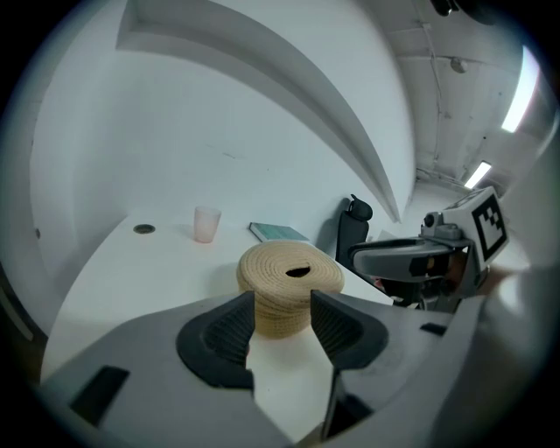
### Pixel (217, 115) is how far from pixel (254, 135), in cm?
Close to 15.9cm.

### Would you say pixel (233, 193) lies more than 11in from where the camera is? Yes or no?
Yes.

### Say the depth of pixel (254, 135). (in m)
It's 0.462m away.

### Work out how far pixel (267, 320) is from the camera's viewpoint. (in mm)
It's about 164mm away.

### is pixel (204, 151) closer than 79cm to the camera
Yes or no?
Yes.

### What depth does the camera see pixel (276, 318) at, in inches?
The camera is 6.4in from pixel (276, 318).

